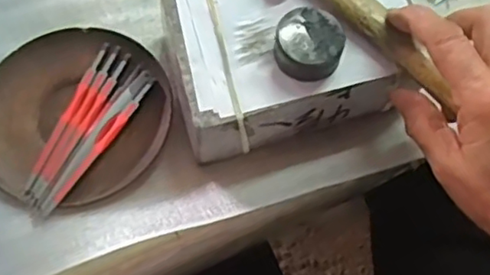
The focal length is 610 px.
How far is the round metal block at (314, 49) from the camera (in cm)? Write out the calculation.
Edge pixels: (309, 7), (309, 81)
Physical size: about 4.2 cm
Apparent size = 81 - 7 = 74 px
Depth = focal length * physical size / apparent size = 610 * 4.2 / 74 = 34.6 cm
